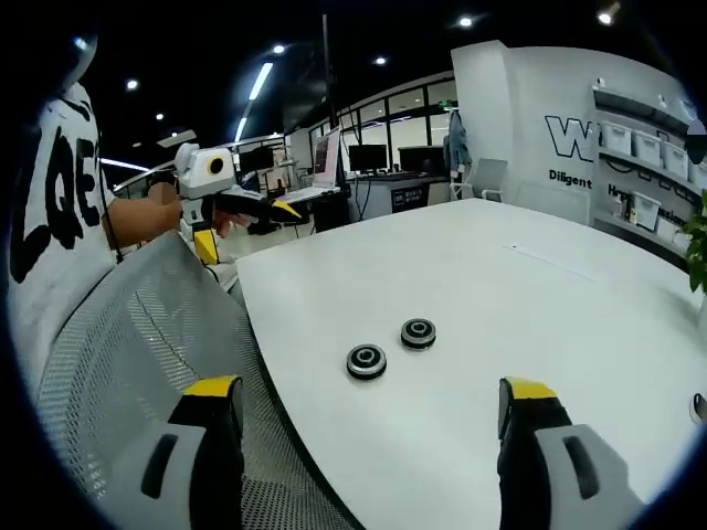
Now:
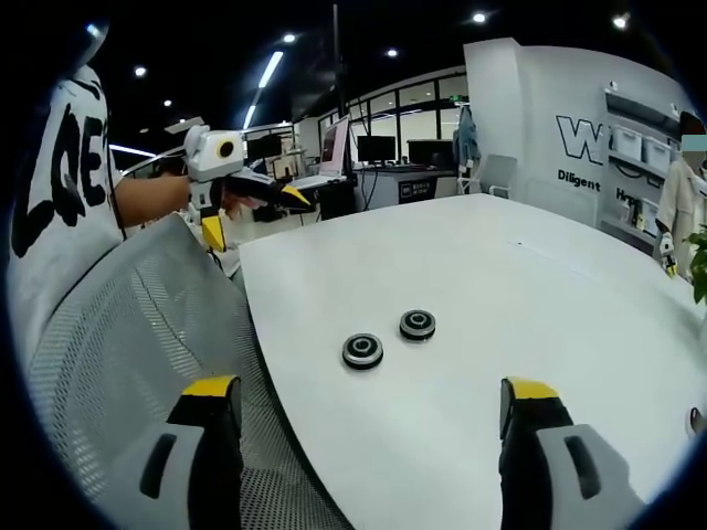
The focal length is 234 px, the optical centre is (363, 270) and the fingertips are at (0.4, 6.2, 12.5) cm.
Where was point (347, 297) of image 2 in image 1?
[347, 309]
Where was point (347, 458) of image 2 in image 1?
[356, 465]
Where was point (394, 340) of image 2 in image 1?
[397, 349]
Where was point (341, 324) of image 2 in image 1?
[343, 334]
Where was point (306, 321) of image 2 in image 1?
[308, 334]
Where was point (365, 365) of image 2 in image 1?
[369, 375]
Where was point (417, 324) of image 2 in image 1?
[417, 332]
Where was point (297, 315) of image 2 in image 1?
[299, 327]
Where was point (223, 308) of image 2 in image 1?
[222, 322]
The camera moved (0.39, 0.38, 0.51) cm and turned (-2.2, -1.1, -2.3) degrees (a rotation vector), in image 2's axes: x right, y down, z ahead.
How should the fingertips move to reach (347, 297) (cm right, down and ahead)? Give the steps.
Same point in image 1: (347, 309)
Lens distortion: small
With the camera's turn undone = (347, 309) rotated by (2.2, 1.1, 2.3) degrees = (350, 299)
Parallax in x = 350 - 347 = 3 px, too small to triangulate
Depth ≈ 35.1 cm
Right of the camera = (x - centre x) * depth / focal length = (347 - 363) * 35.1 / 234 = -2.4 cm
Down from the camera = (y - centre y) * depth / focal length = (297 - 270) * 35.1 / 234 = 4.0 cm
From the fingertips = (right, down, depth) - fingertips = (-2.4, 4.0, 35.1) - (0.4, 6.2, 12.5) = (-2.8, -2.2, 22.6) cm
Between the fingers? no
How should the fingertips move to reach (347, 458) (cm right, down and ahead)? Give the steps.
Same point in image 1: (356, 465)
Lens distortion: too large to triangulate
Depth ≈ 14.4 cm
Right of the camera ≈ -1.3 cm
Down from the camera ≈ 15.2 cm
From the fingertips = (right, down, depth) - fingertips = (-1.3, 15.2, 14.4) - (0.4, 6.2, 12.5) = (-1.7, 9.0, 1.9) cm
Between the fingers? no
